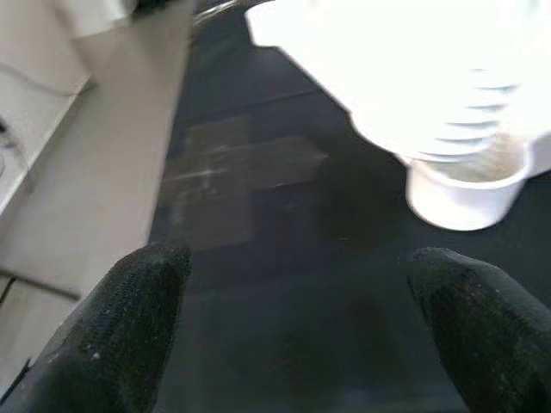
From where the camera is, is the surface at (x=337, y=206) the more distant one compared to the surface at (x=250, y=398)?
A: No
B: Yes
B: Yes
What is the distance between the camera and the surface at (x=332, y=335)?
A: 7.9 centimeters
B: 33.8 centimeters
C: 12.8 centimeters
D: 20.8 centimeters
D: 20.8 centimeters
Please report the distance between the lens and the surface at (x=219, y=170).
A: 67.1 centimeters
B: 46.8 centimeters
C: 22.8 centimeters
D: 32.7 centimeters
D: 32.7 centimeters
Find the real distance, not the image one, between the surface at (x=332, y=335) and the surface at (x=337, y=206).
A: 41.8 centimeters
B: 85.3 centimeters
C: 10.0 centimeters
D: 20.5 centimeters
C: 10.0 centimeters
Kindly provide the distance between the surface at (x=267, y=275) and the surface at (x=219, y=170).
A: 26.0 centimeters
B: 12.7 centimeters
B: 12.7 centimeters
